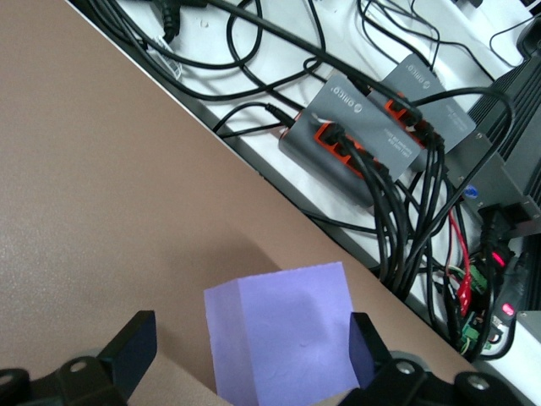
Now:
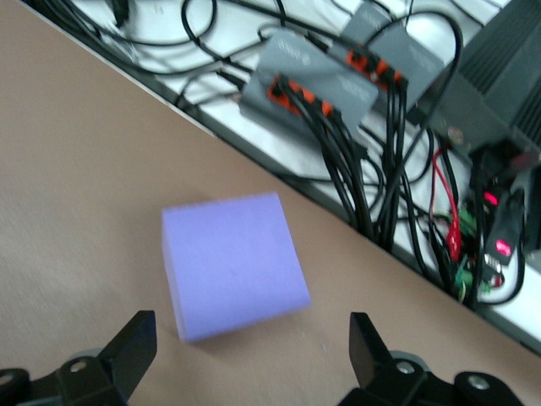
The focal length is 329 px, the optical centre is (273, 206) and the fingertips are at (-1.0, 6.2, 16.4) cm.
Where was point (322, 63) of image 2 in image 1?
[373, 114]
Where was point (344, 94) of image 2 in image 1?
[388, 147]
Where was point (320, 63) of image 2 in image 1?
[371, 114]
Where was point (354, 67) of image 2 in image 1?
[392, 115]
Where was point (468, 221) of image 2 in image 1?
[476, 277]
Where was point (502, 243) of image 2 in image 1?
[508, 305]
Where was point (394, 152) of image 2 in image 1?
[426, 211]
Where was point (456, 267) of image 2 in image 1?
[463, 322]
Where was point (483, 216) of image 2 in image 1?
[493, 277]
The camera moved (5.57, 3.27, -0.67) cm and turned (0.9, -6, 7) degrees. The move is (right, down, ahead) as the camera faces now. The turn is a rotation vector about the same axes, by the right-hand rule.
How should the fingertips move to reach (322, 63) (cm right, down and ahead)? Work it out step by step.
In image 1: (373, 114)
Lens distortion: small
Without the rotation = (373, 114) rotated by (-0.9, 6, -7) degrees = (399, 102)
Shift in x = 399 - 322 = 77 px
Pixels from centre = 399 - 273 = 126 px
Depth = (focal length * move right - pixels from centre * move ahead) / shift = (329 * 5.57 - 126 * (-0.67)) / 77 = (1832.53 - (-84.42)) / 77 = 1916.95 / 77 = 24.9 cm
Right of the camera = (x - centre x) * depth / focal length = (322 - 273) * 24.9 / 329 = 3.7 cm
Down from the camera = (y - centre y) * depth / focal length = (63 - 206) * 24.9 / 329 = -10.8 cm
Offset = (right, down, depth) - fingertips = (3.7, -10.8, 24.9) - (-1.0, 6.2, 16.4) = (4.7, -17.0, 8.5) cm
Would the fingertips close on that exact spot? no
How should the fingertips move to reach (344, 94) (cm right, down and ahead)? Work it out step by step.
In image 1: (388, 147)
Lens distortion: small
Without the rotation = (388, 147) rotated by (-0.9, 6, -7) degrees = (420, 134)
Shift in x = 420 - 344 = 76 px
Pixels from centre = 420 - 273 = 147 px
Depth = (focal length * move right - pixels from centre * move ahead) / shift = (329 * 5.57 - 147 * (-0.67)) / 76 = (1832.53 - (-98.49)) / 76 = 1931.02 / 76 = 25.4 cm
Right of the camera = (x - centre x) * depth / focal length = (344 - 273) * 25.4 / 329 = 5.5 cm
Down from the camera = (y - centre y) * depth / focal length = (94 - 206) * 25.4 / 329 = -8.6 cm
Offset = (right, down, depth) - fingertips = (5.5, -8.6, 25.4) - (-1.0, 6.2, 16.4) = (6.5, -14.8, 9.0) cm
Would the fingertips close on that exact spot? no
